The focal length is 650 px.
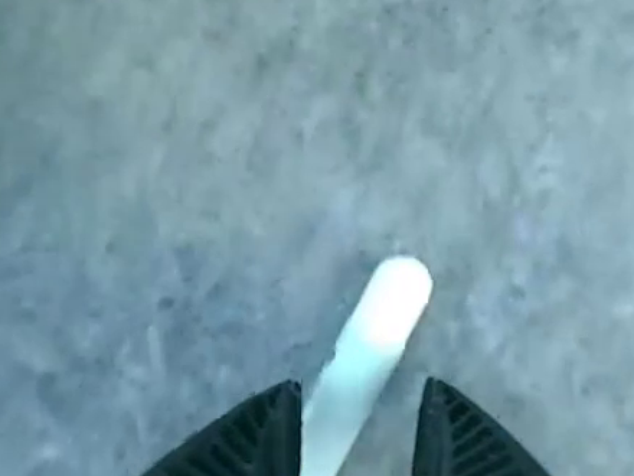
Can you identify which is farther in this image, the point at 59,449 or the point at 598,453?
the point at 59,449

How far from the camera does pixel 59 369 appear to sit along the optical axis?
0.142 metres

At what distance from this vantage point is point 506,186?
0.119 m

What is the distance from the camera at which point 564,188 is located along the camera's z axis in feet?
0.385

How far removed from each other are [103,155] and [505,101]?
7.7cm

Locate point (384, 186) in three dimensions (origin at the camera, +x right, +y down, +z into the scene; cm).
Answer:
(1.3, -1.0, 12.3)

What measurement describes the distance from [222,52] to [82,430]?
0.087m

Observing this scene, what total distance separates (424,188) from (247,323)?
45mm

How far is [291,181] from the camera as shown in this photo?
126 mm

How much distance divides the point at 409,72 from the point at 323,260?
0.126 ft

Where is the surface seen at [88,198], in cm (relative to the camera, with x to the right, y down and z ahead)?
(-4.5, -0.8, 13.3)

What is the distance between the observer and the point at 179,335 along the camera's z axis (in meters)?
0.136

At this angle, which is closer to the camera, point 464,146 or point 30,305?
point 464,146

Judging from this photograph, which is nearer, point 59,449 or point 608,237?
point 608,237

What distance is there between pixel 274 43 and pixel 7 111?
2.15 inches

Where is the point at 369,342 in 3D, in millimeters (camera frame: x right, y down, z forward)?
(10, 20, 120)

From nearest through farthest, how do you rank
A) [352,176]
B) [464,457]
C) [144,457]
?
[464,457]
[352,176]
[144,457]

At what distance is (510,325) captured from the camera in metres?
0.124

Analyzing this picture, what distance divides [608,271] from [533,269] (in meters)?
0.014

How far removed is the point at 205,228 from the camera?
0.428 feet

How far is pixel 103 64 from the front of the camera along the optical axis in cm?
12.7

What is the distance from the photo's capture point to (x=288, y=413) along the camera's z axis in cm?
11.4

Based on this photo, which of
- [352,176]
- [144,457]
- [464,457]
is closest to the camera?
[464,457]
